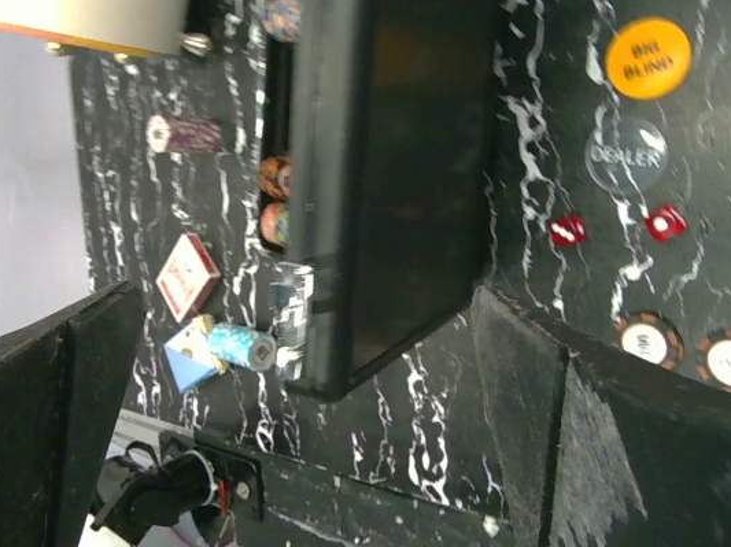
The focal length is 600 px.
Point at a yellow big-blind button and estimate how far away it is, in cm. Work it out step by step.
Location: (650, 52)
Edge pixels: (648, 18), (648, 99)
Span in the image = 99 - 18 = 81 px
Physical span ≈ 5.1 cm
Distance = focal length × physical span / span in the image = 600 × 5.1 / 81 = 37.8 cm
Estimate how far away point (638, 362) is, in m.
0.092
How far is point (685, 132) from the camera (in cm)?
36.5
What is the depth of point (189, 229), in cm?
71.7
